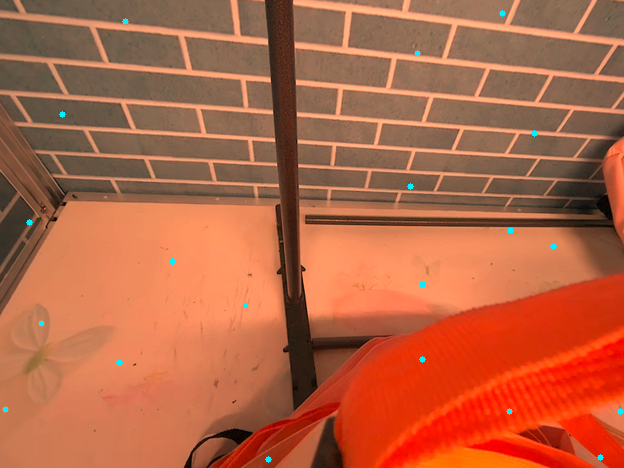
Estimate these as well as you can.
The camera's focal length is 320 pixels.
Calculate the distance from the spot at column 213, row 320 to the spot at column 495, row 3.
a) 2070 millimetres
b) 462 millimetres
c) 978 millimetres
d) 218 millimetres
b)
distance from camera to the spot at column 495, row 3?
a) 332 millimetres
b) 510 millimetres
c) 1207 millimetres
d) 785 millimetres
a)
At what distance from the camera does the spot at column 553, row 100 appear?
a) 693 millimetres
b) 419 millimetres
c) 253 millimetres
b)
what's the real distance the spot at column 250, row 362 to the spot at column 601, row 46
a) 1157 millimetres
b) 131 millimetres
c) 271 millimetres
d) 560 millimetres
d)
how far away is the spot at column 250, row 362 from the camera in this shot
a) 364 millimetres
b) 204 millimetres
a)
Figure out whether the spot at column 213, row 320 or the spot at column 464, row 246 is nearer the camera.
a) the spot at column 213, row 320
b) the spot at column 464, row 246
a)
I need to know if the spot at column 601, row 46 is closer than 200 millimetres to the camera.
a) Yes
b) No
b)
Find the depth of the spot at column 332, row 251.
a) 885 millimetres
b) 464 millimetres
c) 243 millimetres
b)
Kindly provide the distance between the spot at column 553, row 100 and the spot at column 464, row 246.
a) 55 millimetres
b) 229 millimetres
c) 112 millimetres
b)
